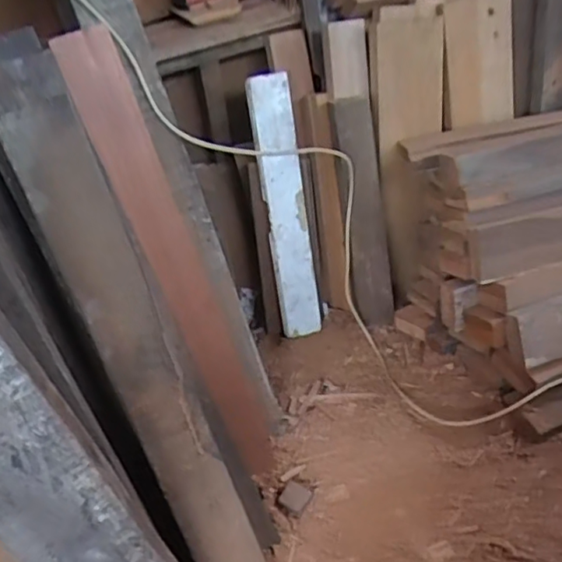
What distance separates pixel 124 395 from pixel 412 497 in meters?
0.696

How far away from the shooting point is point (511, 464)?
132.4 centimetres

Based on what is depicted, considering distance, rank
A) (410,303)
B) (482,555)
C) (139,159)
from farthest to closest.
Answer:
(410,303) → (482,555) → (139,159)

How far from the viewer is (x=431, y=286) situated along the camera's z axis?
4.988 ft

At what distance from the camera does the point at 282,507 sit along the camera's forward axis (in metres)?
1.259

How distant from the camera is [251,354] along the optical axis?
1.338m

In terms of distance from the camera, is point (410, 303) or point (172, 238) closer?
point (172, 238)

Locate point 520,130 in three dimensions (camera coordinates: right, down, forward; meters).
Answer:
(0.626, -0.394, 1.560)

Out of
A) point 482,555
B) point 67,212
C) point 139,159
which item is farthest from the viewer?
point 482,555

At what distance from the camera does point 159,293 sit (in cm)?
95.5

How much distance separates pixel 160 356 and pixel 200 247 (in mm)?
301

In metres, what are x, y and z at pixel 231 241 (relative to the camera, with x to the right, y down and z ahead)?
(-0.133, -0.106, 1.601)

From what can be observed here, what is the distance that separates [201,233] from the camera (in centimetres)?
120.2

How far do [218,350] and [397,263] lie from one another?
58.4 cm

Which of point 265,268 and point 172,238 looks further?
point 265,268

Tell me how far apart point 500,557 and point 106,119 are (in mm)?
1137

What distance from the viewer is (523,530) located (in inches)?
48.59

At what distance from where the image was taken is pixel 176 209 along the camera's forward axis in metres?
1.145

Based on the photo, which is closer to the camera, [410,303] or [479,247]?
[479,247]

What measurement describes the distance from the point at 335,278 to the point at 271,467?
0.565 m

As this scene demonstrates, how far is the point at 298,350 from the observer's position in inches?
63.62

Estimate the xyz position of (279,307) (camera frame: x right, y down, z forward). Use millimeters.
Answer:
(-3, 72, 1635)

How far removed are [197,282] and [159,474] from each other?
15.06 inches
